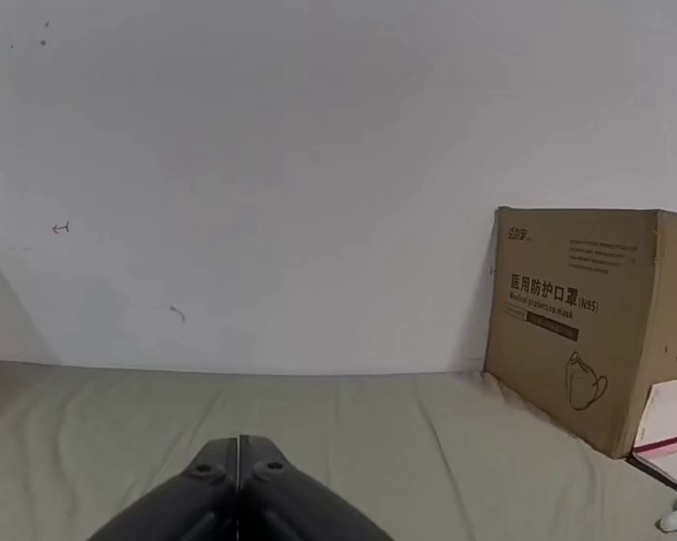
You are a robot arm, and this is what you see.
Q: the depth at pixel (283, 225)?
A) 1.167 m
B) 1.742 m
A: A
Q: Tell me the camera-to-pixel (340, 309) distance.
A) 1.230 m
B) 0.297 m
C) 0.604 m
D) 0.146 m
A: A
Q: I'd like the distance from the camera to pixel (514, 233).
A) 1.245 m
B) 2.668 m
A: A
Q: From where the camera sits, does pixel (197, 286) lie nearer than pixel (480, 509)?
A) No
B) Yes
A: A
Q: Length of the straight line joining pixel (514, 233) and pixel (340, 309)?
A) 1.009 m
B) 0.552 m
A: B
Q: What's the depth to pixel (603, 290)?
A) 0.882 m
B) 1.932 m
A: A
